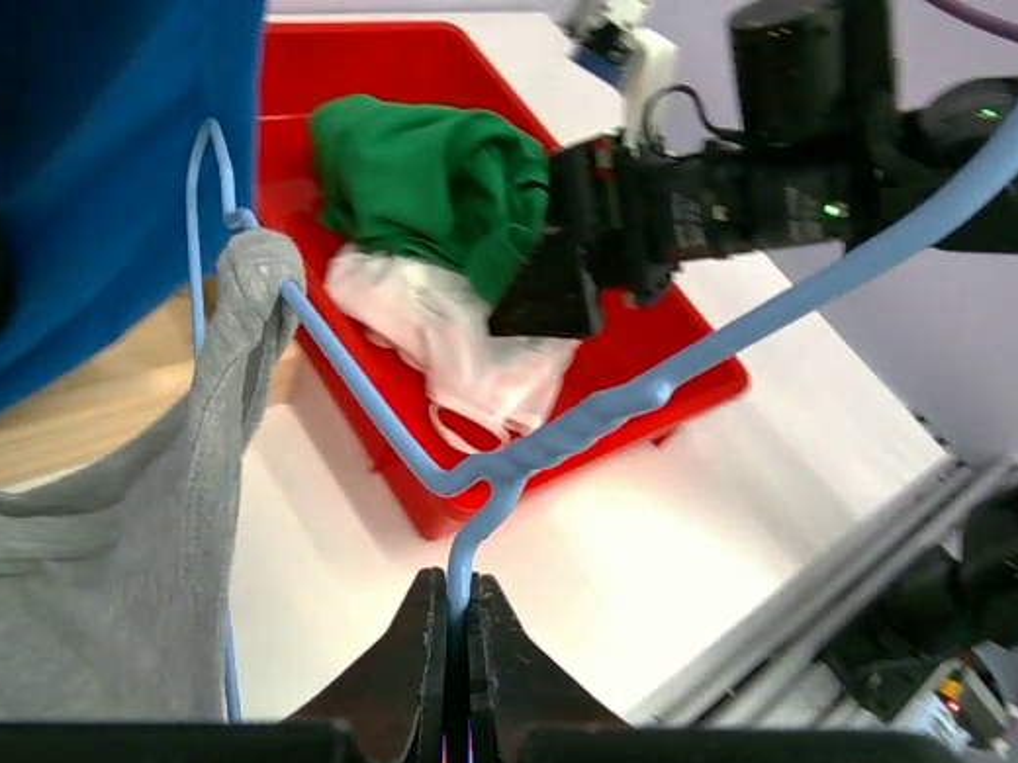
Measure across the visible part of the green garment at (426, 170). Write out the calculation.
Physical size ≈ 11.5 cm
Endpoints: (392, 253), (453, 109)
Size in pixels = √((453 - 392)² + (253 - 109)²) = 156 px
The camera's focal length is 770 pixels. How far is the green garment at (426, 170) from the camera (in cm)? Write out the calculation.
Depth = focal length × physical size / size in pixels = 770 × 11.5 / 156 = 56.8 cm
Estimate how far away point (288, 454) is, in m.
0.492
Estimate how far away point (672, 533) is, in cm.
57.7
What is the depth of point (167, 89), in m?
0.243
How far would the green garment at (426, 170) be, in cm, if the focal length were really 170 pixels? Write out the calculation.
Depth = focal length × physical size / size in pixels = 170 × 11.5 / 156 = 12.5 cm
